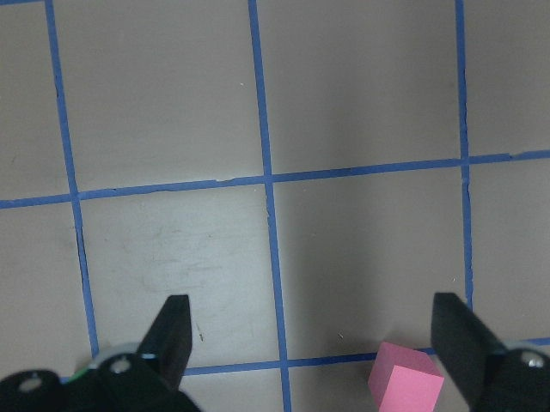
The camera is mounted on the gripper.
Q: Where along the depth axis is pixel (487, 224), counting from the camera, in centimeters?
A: Pixel (487, 224) appears at a camera distance of 49.2 cm.
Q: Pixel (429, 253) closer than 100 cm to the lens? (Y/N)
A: Y
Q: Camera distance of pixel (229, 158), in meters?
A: From where the picture was taken, pixel (229, 158) is about 0.483 m away.
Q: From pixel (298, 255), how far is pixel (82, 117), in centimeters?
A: Pixel (298, 255) and pixel (82, 117) sit about 30.8 cm from each other.
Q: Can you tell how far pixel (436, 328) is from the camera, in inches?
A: The depth of pixel (436, 328) is 5.5 in.
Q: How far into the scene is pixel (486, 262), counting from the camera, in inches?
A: Measured from the camera, pixel (486, 262) is 19.6 in away.
